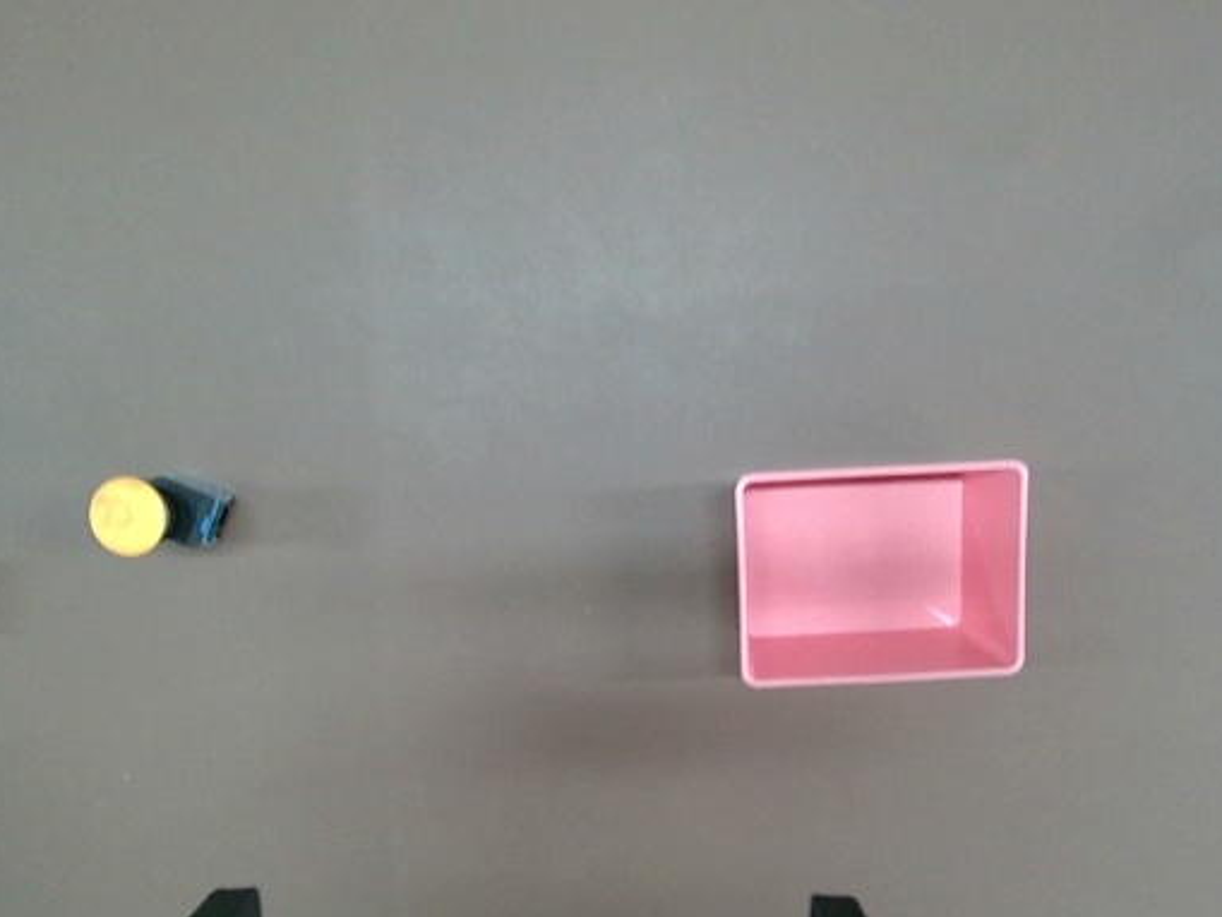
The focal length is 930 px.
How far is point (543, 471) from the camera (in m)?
0.530
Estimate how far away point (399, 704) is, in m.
0.556
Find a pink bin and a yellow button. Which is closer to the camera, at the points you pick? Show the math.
Pink bin: at (879, 577), depth ≈ 53.6 cm
Yellow button: at (133, 512), depth ≈ 46.2 cm
Comparison: 46.2 < 53.6
Closer to the camera: yellow button
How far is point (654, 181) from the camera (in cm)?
50.1
